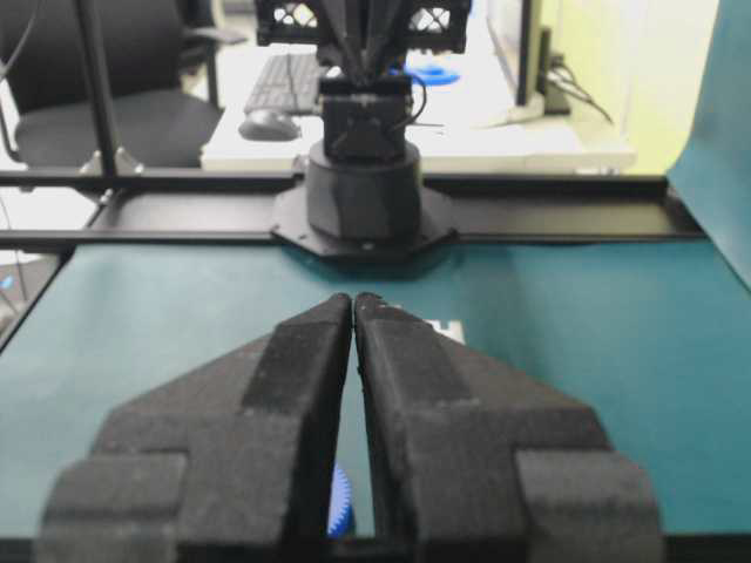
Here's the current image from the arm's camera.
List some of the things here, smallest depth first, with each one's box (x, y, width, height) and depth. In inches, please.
1. black computer mouse: [239, 109, 61, 33]; 44.8 in
2. black keyboard: [245, 54, 80, 61]; 54.2 in
3. black office chair: [0, 0, 223, 168]; 73.4 in

